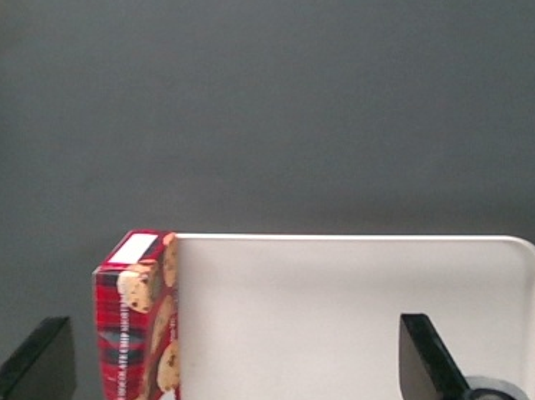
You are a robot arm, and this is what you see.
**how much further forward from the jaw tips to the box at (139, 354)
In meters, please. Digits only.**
0.218

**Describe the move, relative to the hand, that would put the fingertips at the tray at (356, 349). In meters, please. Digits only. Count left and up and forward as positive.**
(-0.086, -0.180, 0.291)

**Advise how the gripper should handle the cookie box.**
Grip it gently by its opposite sides so the carton isn't crushed.

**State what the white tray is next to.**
The white tray is next to a red plaid box with cookies pictured on it.

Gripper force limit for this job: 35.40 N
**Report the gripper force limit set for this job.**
35.40 N

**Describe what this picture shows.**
A red plaid box with pictures of chocolate chip cookies stands at the left of a white tray on a dark grey surface, with two black gripper fingers at the lower edges.

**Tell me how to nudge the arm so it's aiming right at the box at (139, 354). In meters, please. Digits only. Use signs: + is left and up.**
(0.083, -0.141)

